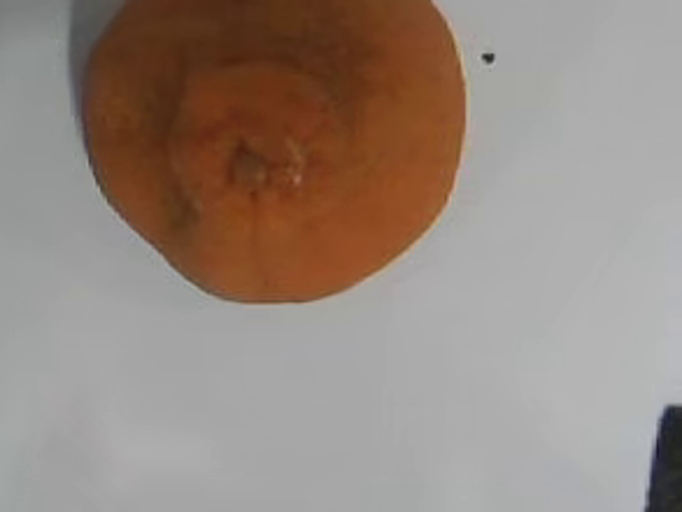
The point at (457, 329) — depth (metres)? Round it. ~0.28 m
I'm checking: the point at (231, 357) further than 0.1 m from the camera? Yes
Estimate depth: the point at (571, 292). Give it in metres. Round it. ~0.28 m
